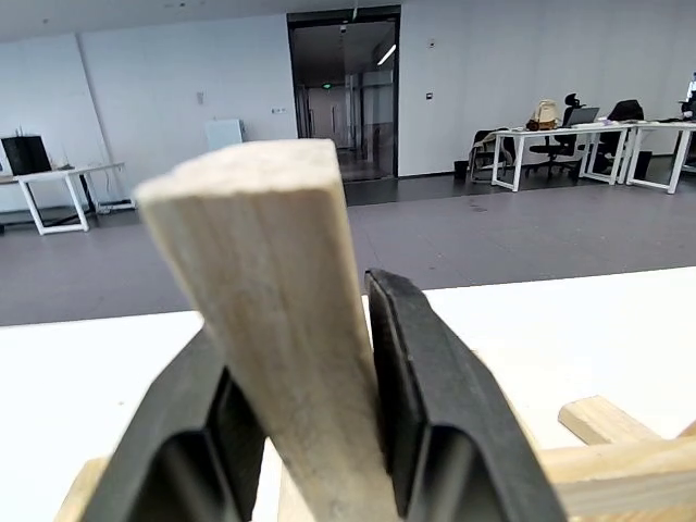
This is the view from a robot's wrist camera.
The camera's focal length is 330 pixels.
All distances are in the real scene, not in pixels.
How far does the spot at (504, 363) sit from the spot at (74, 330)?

0.501m

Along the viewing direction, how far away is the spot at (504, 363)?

0.317m

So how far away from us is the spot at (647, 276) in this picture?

0.445m

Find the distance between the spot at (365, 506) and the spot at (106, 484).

0.056m

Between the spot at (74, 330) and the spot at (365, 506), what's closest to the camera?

the spot at (365, 506)

